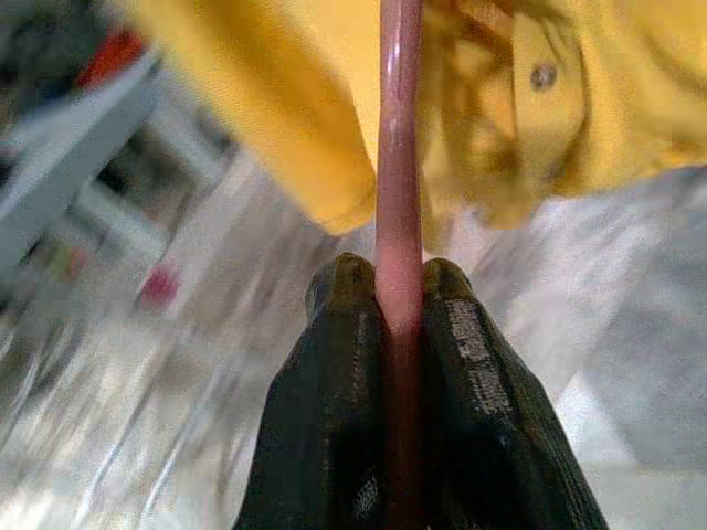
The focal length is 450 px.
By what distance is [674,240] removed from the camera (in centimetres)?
85.6

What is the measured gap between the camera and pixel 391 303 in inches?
3.01

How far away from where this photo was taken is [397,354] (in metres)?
0.07

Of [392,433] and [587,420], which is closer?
[392,433]

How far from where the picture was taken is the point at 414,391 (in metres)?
0.07

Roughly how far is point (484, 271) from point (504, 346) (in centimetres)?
96.5

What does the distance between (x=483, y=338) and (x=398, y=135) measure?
0.04 metres

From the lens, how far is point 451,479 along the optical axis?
0.06m

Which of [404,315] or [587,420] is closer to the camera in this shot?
[404,315]

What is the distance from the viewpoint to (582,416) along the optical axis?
2.458 ft

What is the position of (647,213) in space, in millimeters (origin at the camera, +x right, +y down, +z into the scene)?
(589, -85, 905)

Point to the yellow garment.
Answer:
[498, 99]

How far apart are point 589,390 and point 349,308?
83.3cm

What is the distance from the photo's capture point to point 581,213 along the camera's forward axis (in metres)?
0.97

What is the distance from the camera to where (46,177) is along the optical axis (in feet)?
1.76

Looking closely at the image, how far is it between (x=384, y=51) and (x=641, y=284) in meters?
0.92

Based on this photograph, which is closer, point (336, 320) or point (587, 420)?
point (336, 320)

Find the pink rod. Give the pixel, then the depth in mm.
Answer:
(397, 167), 89 mm

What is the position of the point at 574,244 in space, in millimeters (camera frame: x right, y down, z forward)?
(454, -23, 933)
